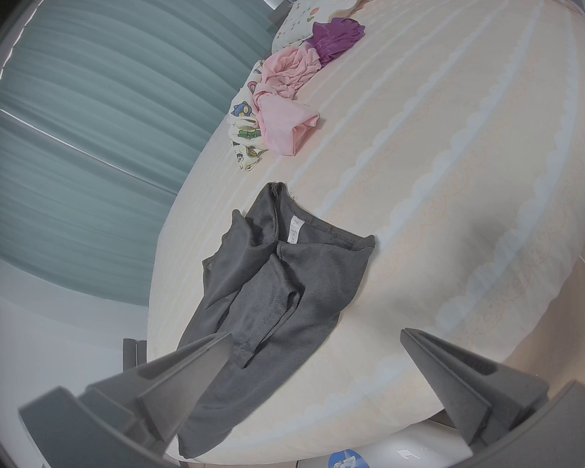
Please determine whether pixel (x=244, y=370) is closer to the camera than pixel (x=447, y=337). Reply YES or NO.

NO.

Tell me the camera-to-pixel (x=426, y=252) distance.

4.4 in.

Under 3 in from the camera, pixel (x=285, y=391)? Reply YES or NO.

NO.

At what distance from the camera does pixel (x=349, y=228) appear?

6.6 in.

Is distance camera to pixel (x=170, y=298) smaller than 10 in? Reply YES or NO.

NO.

